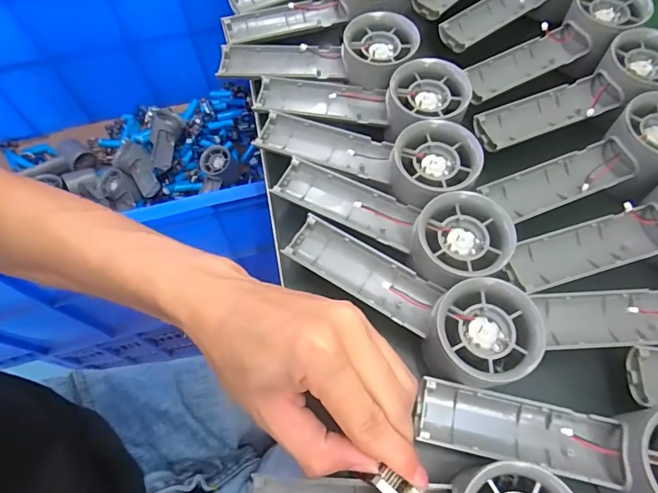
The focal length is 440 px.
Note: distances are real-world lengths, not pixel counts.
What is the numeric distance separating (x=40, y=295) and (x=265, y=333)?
45.4 cm

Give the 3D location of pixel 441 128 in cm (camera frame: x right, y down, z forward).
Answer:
(7.6, -8.0, 29.9)

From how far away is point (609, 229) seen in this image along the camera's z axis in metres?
0.297

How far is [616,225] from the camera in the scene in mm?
297

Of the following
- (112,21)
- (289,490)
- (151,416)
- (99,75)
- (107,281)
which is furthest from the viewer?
(99,75)

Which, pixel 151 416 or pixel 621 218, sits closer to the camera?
pixel 621 218

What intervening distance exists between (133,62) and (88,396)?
0.606 meters

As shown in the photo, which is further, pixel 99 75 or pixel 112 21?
pixel 99 75

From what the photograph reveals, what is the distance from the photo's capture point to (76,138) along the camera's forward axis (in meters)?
0.830

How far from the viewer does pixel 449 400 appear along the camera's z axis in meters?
0.256

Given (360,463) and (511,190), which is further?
(511,190)

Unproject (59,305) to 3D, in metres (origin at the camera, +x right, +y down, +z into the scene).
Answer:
(-0.338, 0.074, 0.554)

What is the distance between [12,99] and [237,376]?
831 millimetres

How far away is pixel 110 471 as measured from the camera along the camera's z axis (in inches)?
12.48

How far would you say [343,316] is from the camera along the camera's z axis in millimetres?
203

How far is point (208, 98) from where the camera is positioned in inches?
34.18

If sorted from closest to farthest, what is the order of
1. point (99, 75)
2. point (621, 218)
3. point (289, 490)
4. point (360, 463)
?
point (360, 463)
point (289, 490)
point (621, 218)
point (99, 75)

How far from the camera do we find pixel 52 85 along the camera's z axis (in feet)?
2.553

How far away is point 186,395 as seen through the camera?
41.6 centimetres

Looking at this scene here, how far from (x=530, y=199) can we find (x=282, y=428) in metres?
0.231

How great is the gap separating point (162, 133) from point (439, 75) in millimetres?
615

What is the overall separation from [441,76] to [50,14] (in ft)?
2.160

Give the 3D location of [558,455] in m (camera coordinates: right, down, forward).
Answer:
(0.126, 0.114, 0.241)
